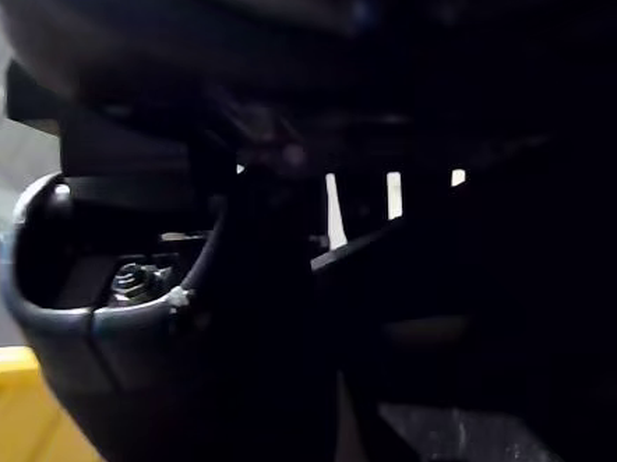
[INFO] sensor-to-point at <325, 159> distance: 6.3 cm
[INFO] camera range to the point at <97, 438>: 6.9 cm
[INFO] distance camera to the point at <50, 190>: 6.7 cm
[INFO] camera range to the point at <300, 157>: 6.3 cm
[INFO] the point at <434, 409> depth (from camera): 8.6 cm
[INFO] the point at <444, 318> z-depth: 8.3 cm
